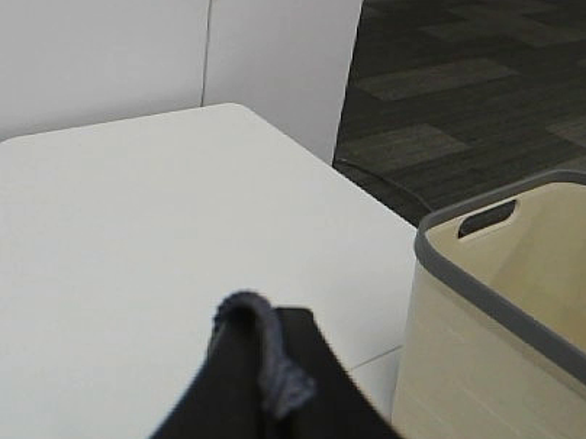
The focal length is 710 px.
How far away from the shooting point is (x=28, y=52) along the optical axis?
39.68 inches

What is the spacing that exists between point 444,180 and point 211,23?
5.152 feet

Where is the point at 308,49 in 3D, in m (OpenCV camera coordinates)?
(0.030, -0.331, 1.378)

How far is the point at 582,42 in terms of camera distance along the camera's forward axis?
4.18 m

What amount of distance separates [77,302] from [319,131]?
2.805 feet

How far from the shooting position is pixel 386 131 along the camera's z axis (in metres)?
2.89

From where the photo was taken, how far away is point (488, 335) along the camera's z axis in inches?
20.64

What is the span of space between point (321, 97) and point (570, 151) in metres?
1.78

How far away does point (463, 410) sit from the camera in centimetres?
56.7

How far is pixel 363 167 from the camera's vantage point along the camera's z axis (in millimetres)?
2613

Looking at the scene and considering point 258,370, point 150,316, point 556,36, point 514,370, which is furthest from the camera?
point 556,36

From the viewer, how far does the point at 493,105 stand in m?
3.25

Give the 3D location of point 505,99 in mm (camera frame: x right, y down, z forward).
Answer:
(975, -555, 3314)

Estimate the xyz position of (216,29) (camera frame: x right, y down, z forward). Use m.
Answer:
(-0.131, -0.326, 1.206)

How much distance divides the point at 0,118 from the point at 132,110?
0.22 metres

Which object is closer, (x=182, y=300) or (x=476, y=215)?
(x=476, y=215)

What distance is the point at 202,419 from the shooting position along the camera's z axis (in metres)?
0.08

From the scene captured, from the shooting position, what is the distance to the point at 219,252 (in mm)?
859

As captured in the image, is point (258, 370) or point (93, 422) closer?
point (258, 370)

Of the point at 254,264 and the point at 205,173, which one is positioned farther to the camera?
the point at 205,173

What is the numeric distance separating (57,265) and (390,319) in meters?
0.38

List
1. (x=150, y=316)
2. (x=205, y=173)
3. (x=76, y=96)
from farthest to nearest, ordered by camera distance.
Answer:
(x=76, y=96)
(x=205, y=173)
(x=150, y=316)

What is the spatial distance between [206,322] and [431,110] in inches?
99.40
